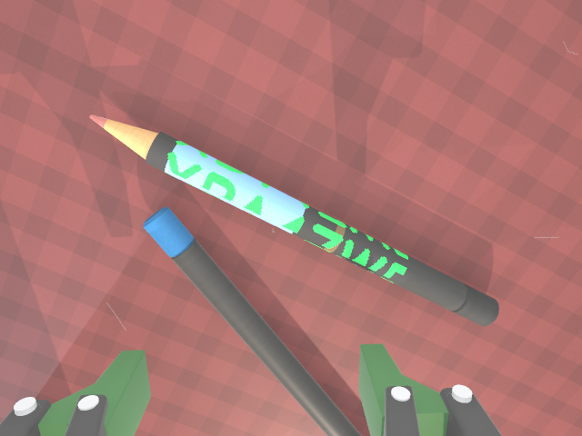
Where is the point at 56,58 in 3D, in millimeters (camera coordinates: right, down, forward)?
(-67, -46, 116)

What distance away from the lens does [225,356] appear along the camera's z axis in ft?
0.486

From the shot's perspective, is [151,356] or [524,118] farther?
[151,356]

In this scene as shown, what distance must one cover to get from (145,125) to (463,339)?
0.434 ft

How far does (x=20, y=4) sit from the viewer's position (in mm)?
112

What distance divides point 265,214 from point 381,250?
0.038 m

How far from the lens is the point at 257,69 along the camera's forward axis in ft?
0.390

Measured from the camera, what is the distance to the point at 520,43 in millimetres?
119

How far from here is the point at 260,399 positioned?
154 millimetres

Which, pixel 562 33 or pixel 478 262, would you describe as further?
pixel 478 262

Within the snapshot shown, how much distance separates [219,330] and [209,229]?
38mm

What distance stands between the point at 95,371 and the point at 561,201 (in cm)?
17.3

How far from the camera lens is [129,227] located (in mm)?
132

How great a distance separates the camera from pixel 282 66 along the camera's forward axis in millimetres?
119

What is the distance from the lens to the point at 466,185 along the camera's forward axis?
13.2 centimetres

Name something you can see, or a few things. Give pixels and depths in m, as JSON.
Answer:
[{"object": "pen", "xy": [245, 321], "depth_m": 0.133}]

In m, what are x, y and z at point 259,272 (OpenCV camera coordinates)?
(-0.011, 0.019, 0.139)
